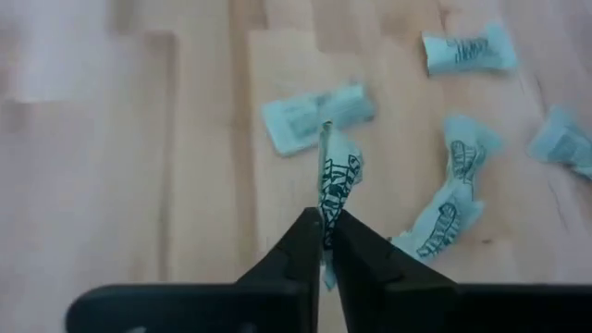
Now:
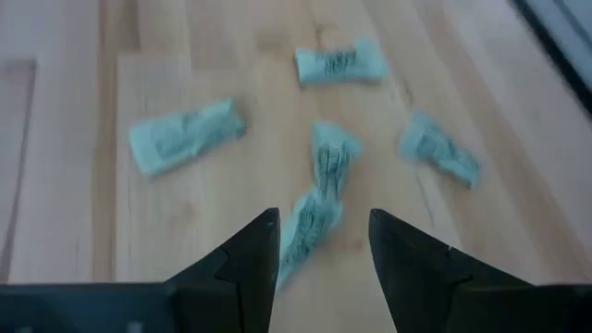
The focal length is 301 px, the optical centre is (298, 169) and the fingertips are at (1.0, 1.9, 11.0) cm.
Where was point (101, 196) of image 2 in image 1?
[240, 171]
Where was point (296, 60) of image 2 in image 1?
[424, 46]
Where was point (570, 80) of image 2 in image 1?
out of view
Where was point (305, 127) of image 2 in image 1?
[432, 118]
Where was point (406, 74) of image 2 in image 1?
[539, 66]
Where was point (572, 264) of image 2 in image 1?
out of view
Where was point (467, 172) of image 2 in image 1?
out of view
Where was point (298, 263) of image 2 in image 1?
[437, 252]
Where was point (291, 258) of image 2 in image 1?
[432, 247]
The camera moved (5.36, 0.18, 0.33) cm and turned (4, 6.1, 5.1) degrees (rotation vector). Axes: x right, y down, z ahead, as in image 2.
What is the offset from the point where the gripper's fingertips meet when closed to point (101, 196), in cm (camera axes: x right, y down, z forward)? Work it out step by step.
Match in image 1: (240, 171)
Lens distortion: small
With the camera's turn undone = (240, 171) rotated by (-4, -6.1, -5.1) degrees = (207, 199)
Disparity in x = 207 - 101 = 106 px
Pixels from centre = 207 - 298 = -91 px
Depth = (focal length * move right - pixels from centre * move ahead) / disparity = (301 * 5.36 - (-91) * 0.33) / 106 = (1613.36 - (-30.03)) / 106 = 1643.39 / 106 = 15.5 cm
Right of the camera: about -10.3 cm
Down from the camera: about 1.4 cm
From the fingertips = (right, down, depth) - fingertips = (-10.3, 1.4, 15.5) - (1.0, 1.9, 11.0) = (-11.3, -0.5, 4.5) cm
Is that point where the fingertips would close? no
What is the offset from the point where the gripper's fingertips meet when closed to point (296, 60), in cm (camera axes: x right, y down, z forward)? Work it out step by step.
Match in image 1: (424, 46)
Lens distortion: small
With the camera's turn undone = (424, 46) rotated by (-4, -6.1, -5.1) degrees = (375, 65)
Disparity in x = 375 - 296 = 79 px
Pixels from centre = 375 - 298 = 77 px
Depth = (focal length * move right - pixels from centre * move ahead) / disparity = (301 * 5.36 - 77 * 0.33) / 79 = (1613.36 - 25.41) / 79 = 1587.95 / 79 = 20.1 cm
Right of the camera = (x - centre x) * depth / focal length = (296 - 298) * 20.1 / 301 = -0.1 cm
Down from the camera = (y - centre y) * depth / focal length = (60 - 169) * 20.1 / 301 = -7.3 cm
From the fingertips = (right, down, depth) - fingertips = (-0.1, -7.3, 20.1) - (1.0, 1.9, 11.0) = (-1.1, -9.2, 9.1) cm
Is that point where the fingertips would close? no
